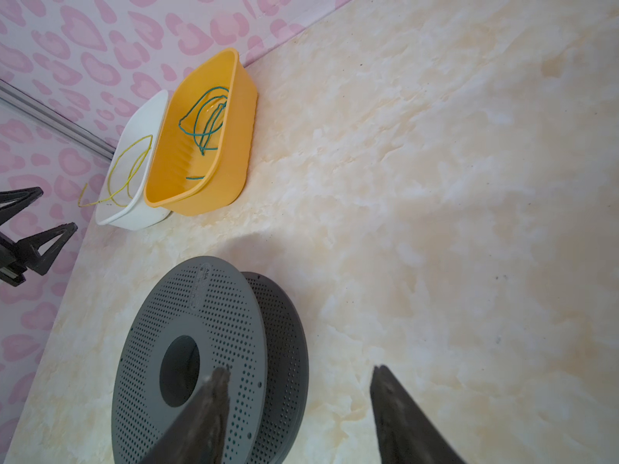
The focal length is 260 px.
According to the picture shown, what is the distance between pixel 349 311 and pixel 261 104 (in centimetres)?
34.0

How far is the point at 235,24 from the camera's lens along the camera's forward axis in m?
0.460

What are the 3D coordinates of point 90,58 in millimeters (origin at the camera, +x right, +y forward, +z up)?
(-454, 518, 337)

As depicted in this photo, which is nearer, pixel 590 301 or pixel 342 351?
pixel 590 301

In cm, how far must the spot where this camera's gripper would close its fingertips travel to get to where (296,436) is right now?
17.5

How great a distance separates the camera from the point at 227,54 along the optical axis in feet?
1.315

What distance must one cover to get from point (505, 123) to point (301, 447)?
313 millimetres

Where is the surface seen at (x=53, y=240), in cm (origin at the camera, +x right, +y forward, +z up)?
(-41.5, 40.1, -1.3)

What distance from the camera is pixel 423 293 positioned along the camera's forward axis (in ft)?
0.710

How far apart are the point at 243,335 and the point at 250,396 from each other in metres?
0.041

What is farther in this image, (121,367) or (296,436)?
(121,367)

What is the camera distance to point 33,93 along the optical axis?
1.946 feet

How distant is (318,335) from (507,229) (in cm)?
17.5

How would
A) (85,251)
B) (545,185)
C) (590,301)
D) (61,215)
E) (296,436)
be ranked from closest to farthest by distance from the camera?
(590,301) → (545,185) → (296,436) → (85,251) → (61,215)

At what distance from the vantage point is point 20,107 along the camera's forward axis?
0.589 meters

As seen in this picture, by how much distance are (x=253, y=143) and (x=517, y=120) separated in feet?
1.025

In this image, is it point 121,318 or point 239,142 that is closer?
point 239,142

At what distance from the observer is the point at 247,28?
465 mm

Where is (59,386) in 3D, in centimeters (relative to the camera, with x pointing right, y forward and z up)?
(-44.9, 44.3, -26.0)

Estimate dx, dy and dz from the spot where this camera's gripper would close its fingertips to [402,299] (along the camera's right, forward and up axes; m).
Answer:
(0.083, 0.129, -0.002)

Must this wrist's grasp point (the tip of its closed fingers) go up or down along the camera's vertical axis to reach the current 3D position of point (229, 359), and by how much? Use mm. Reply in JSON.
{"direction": "down", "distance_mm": 45}

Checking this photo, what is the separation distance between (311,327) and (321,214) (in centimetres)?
11.3

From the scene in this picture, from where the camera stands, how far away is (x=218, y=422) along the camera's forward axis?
0.081m

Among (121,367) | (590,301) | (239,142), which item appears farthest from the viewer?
(239,142)

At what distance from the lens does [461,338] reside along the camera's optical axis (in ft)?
0.639

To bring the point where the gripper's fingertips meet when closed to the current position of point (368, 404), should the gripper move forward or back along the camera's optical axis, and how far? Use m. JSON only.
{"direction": "forward", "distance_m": 0.115}

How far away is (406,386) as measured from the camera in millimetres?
200
